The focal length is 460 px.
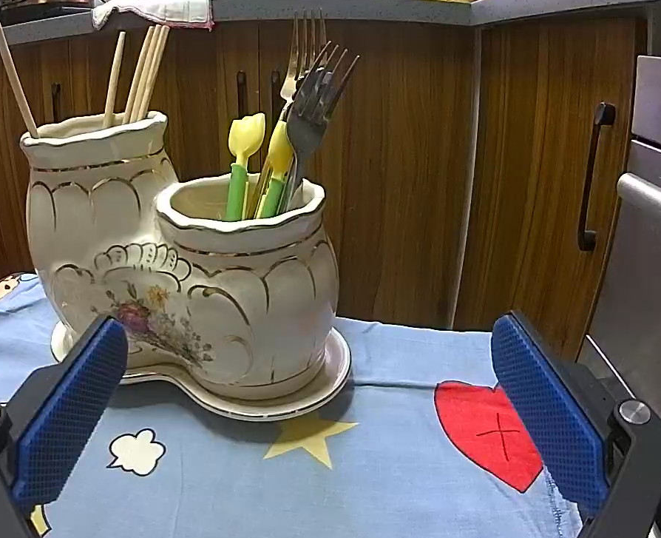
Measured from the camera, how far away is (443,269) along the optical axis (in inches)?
37.06

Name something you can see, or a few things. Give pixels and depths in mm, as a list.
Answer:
- blue cartoon-print cloth [311, 523]: 180 mm

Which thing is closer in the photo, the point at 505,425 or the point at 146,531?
the point at 146,531

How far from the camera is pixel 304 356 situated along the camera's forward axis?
0.724 ft

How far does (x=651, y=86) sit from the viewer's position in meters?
0.295

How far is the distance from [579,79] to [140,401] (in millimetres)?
505

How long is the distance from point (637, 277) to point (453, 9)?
57.2 cm

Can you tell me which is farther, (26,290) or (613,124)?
(613,124)

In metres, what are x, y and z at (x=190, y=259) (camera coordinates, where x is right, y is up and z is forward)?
(-0.060, 0.003, 0.189)

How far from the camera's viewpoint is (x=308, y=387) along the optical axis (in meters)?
0.233

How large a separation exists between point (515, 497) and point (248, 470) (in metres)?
0.128

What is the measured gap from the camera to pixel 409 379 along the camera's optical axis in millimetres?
267

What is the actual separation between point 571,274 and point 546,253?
0.070 metres

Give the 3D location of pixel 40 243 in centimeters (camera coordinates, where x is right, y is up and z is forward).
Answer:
(-14.4, 0.8, 19.4)

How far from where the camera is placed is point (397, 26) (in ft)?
2.356

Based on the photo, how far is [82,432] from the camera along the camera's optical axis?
7.9 cm

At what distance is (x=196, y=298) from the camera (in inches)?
7.49

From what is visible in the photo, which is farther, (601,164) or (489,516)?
(601,164)
